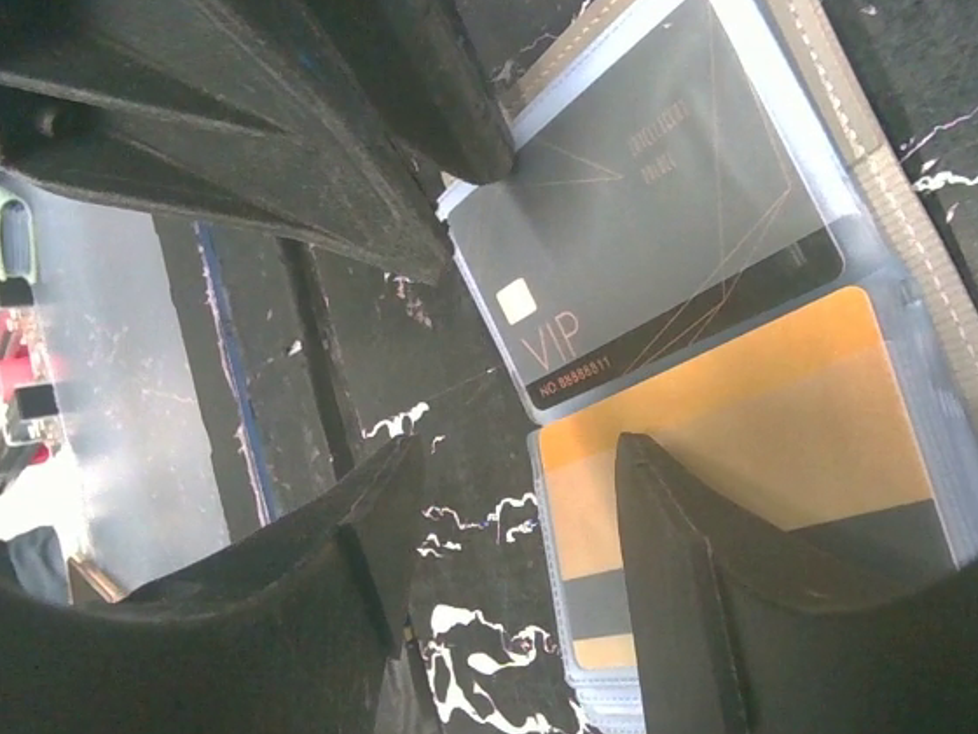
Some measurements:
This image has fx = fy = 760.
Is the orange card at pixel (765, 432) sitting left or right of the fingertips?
right
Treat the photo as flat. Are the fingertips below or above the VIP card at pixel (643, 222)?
below
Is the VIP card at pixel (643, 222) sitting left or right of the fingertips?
right
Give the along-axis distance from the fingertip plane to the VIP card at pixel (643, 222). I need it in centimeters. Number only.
3.2
